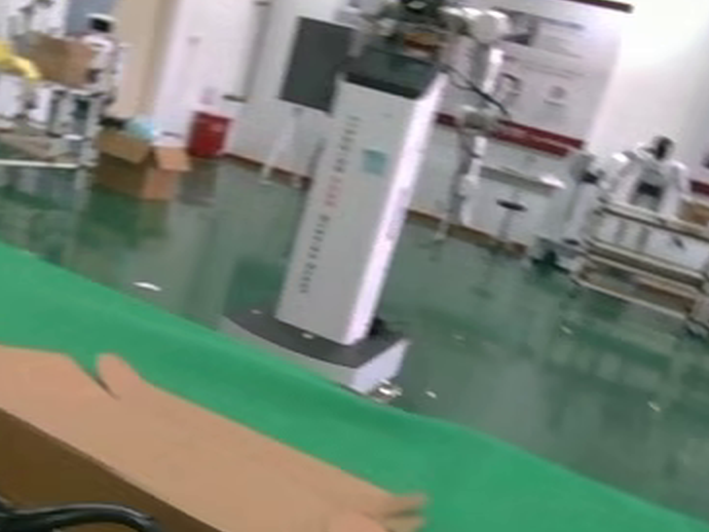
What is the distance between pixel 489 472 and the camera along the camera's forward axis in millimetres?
683

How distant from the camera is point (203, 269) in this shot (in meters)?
4.059

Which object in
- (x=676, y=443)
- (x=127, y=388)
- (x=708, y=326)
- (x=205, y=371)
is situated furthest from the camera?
(x=708, y=326)

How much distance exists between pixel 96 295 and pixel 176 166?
4.957 metres

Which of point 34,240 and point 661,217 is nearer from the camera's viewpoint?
point 34,240

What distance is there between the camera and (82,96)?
5252 mm

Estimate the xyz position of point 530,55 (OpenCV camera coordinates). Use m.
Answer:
(1.481, -1.782, 6.780)

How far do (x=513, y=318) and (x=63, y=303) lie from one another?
4363mm

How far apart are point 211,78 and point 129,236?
11.924ft

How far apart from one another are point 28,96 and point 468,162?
3.741 m

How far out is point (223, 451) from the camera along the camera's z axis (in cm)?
56.9

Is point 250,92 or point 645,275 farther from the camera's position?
point 250,92

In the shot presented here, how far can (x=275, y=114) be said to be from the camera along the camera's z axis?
294.37 inches

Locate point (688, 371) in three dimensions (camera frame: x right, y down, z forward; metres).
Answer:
(2.054, 0.656, 4.873)

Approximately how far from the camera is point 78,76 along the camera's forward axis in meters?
4.979

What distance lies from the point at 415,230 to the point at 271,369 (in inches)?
226.10

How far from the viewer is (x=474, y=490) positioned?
2.113ft

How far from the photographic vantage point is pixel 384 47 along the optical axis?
104.05 inches

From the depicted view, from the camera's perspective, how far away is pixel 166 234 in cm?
452.1

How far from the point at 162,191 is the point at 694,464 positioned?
390.1cm

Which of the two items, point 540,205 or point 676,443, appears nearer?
point 676,443

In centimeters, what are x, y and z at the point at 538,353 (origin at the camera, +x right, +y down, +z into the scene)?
(102.4, 49.6, 437.6)

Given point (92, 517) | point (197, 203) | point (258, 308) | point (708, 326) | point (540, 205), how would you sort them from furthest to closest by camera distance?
point (540, 205) → point (708, 326) → point (197, 203) → point (258, 308) → point (92, 517)
